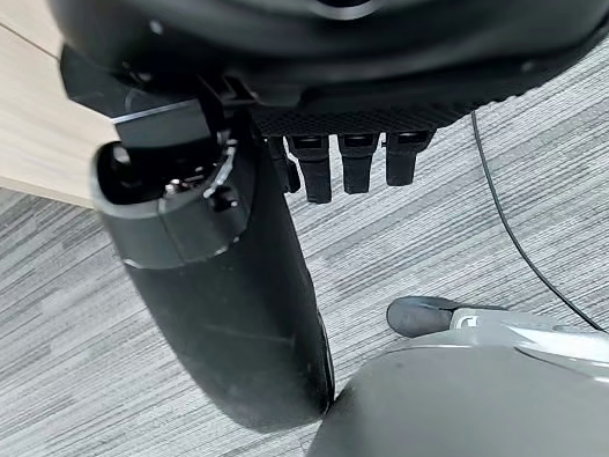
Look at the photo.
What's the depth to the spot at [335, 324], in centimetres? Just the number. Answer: 61.8
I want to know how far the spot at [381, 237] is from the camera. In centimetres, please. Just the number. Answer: 60.8
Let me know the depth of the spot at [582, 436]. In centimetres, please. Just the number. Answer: 8.3
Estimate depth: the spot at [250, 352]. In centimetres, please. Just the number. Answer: 8.7
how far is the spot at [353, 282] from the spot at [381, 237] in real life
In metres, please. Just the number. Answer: 0.095
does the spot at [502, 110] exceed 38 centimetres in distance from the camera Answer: Yes
